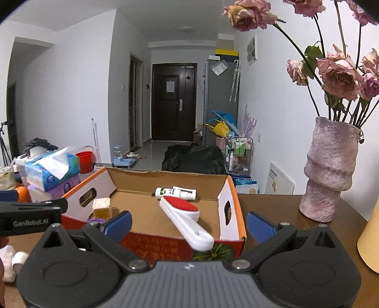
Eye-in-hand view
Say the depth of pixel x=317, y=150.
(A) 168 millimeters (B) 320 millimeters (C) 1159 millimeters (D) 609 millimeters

B

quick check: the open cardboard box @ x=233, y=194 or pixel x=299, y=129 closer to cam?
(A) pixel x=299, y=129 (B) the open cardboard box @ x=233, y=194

B

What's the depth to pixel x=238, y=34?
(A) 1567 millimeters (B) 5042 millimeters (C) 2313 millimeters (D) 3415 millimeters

C

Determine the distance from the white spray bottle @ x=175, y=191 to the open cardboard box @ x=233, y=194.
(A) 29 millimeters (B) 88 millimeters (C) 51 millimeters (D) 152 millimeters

D

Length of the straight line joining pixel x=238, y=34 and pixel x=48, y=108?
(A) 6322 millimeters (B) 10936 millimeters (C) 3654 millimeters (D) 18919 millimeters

C

